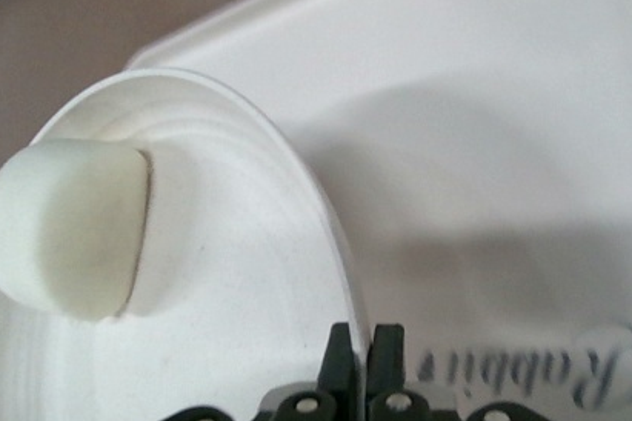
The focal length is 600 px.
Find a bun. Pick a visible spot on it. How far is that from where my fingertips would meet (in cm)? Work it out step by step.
Where the fingertips would meet: pixel (367, 357), depth ≈ 16.4 cm
Bun: pixel (65, 229), depth ≈ 19.8 cm
Forward = object depth - fingertip depth = 19.8 - 16.4 = 3.4 cm
Right of the fingertips ≈ -10.4 cm
Down from the fingertips ≈ -3.0 cm
Total distance = sqrt(forward^2 + right^2 + down^2) = sqrt(3.4^2 + (-10.4)^2 + (-3.0)^2) = 11.3 cm
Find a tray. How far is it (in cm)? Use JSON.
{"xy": [526, 123], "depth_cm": 21.4}
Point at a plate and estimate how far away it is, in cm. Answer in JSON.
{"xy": [234, 217], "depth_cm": 20.4}
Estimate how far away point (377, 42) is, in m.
0.257
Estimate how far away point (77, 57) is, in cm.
41.1
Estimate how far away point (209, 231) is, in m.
0.210
